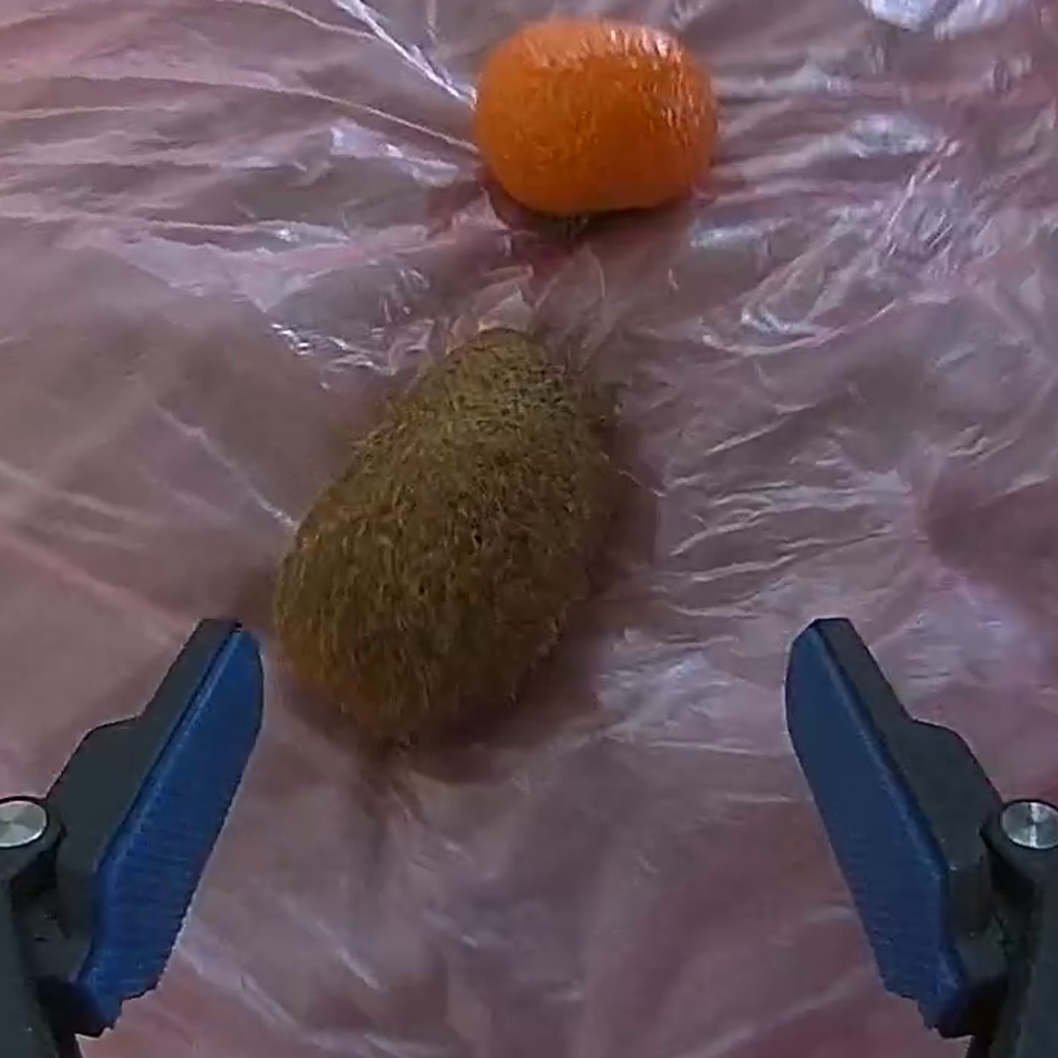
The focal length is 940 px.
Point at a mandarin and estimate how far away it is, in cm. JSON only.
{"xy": [597, 112], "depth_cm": 16.7}
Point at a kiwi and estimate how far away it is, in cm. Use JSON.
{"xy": [447, 538], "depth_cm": 13.7}
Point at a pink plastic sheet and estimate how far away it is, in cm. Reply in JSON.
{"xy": [54, 124], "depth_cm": 19.3}
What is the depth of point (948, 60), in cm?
19.3
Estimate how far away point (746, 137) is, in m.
0.190
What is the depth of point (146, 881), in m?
0.074
